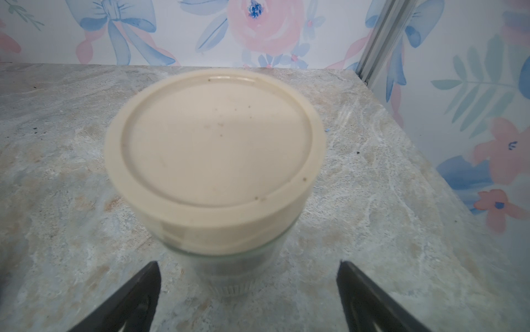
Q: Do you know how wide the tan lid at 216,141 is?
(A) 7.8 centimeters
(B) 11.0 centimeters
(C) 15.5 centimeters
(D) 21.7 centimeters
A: (A) 7.8 centimeters
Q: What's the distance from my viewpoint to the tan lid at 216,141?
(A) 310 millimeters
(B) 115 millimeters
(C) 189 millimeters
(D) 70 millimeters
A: (D) 70 millimeters
